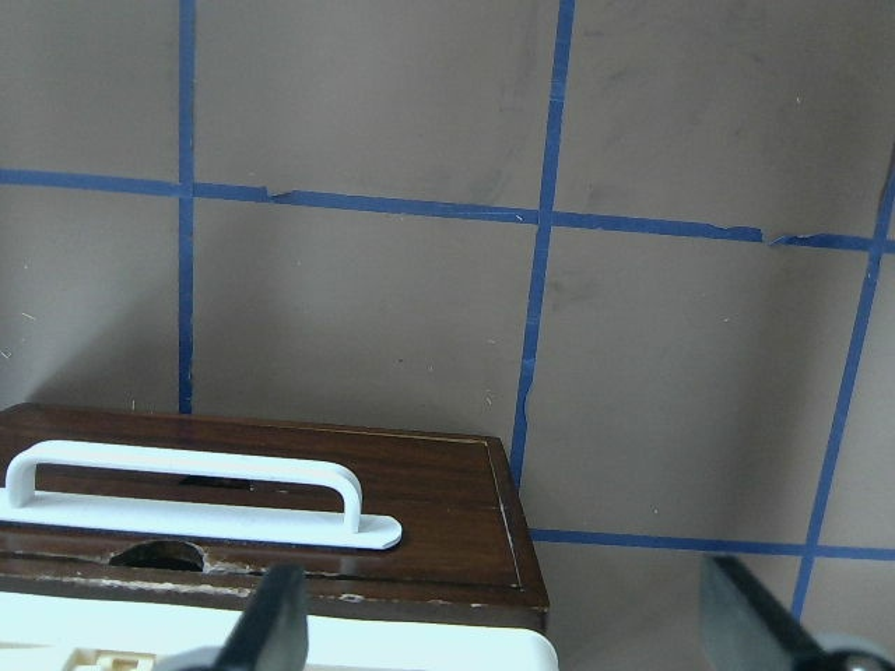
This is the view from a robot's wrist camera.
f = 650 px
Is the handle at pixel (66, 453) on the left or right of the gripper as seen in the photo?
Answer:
Left, judging by the image.
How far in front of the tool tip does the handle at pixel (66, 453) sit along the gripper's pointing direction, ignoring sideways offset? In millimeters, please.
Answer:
143 millimeters along the approach axis.
